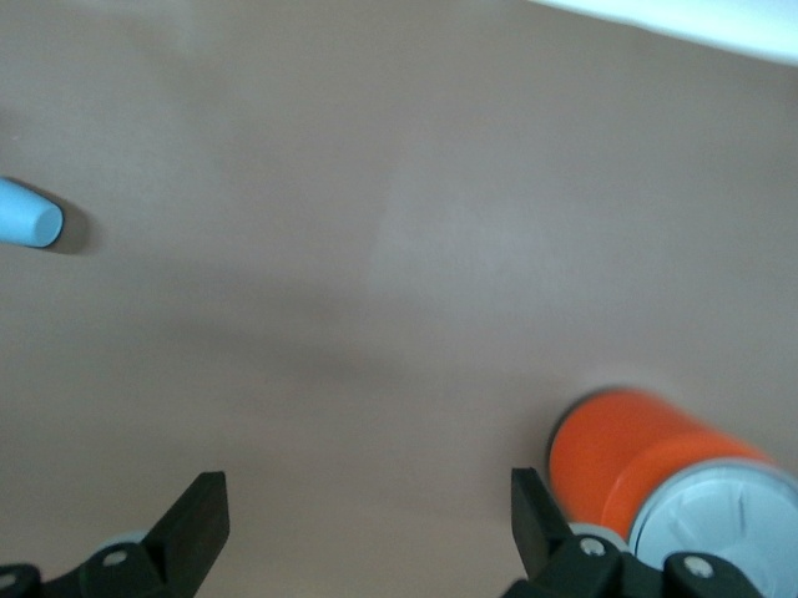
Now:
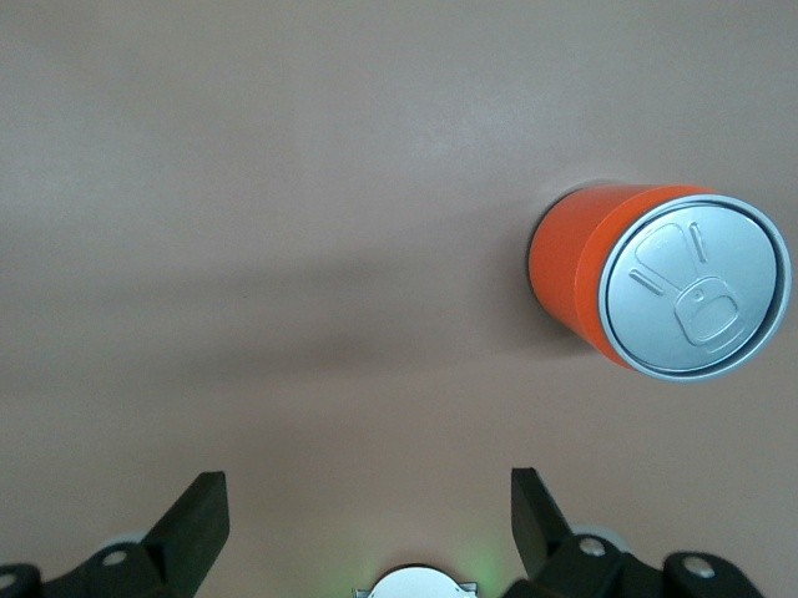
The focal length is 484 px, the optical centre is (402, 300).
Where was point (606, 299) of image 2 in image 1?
[638, 537]
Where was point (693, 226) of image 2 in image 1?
[744, 493]
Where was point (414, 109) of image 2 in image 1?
[491, 263]
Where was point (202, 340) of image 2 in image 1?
[206, 409]
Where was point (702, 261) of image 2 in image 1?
[744, 529]
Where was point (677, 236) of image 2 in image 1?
[726, 497]
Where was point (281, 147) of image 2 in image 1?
[354, 254]
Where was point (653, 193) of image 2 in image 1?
[708, 441]
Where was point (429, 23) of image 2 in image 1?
[529, 193]
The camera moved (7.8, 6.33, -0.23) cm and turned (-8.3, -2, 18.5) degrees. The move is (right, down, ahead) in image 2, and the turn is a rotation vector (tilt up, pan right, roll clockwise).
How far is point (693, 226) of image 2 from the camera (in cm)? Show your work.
In image 1: (744, 493)
Lens distortion: small
Corrected for the turn = (744, 493) rotated by (8.3, 2, -18.5) degrees = (792, 302)
Shift in x = 792 - 693 = 99 px
Pixels from centre = 792 - 402 = 390 px
Depth = (focal length · move right - pixels from centre · move ahead) / shift = (484 · 7.8 - 390 · (-0.23)) / 99 = (3775.2 - (-89.7)) / 99 = 3864.9 / 99 = 39.0 cm
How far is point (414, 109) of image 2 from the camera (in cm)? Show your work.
In image 1: (491, 263)
Lens distortion: small
Corrected for the turn = (491, 263) rotated by (8.3, 2, -18.5) degrees = (482, 162)
Shift in x = 482 - 414 = 68 px
Pixels from centre = 482 - 402 = 80 px
Depth = (focal length · move right - pixels from centre · move ahead) / shift = (484 · 7.8 - 80 · (-0.23)) / 68 = (3775.2 - (-18.4)) / 68 = 3793.6 / 68 = 55.8 cm
